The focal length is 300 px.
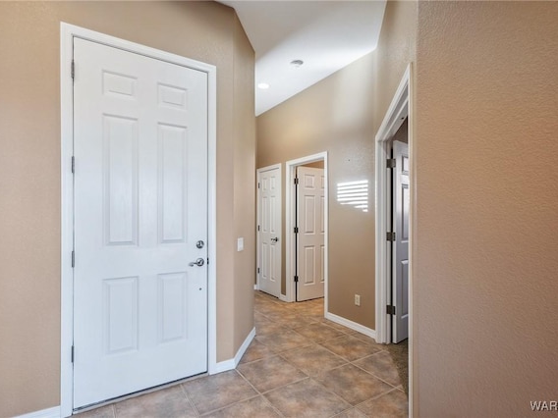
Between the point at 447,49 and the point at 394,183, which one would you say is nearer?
the point at 447,49

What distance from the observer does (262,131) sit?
5073 millimetres

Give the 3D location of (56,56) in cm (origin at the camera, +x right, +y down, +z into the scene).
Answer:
(-134, -92, 180)

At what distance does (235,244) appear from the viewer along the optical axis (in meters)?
2.54

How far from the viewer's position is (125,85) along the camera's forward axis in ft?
6.64

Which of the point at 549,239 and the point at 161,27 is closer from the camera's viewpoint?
the point at 549,239

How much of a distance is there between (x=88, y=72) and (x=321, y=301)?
3896 millimetres

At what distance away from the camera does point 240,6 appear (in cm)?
246

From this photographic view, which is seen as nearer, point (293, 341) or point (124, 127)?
point (124, 127)

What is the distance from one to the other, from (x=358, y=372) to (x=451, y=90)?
2.12 metres

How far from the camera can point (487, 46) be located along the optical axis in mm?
1313

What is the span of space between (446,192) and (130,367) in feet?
7.25

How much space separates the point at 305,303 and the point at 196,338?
2347 millimetres

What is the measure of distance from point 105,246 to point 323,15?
2517 millimetres

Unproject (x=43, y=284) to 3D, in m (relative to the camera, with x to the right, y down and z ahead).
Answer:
(-1.40, 0.45, 1.77)

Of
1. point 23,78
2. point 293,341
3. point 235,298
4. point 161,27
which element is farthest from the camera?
point 293,341

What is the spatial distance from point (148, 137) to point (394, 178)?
2.28 meters

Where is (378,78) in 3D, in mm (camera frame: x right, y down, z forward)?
(956, -1249, 2946)

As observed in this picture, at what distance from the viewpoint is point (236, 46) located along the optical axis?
2.57 meters

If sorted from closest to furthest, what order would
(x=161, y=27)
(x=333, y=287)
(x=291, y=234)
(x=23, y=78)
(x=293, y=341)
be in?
(x=23, y=78) < (x=161, y=27) < (x=293, y=341) < (x=333, y=287) < (x=291, y=234)

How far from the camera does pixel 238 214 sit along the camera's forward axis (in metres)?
2.63

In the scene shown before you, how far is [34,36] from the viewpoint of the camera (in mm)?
1744

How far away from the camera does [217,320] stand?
2.40 meters
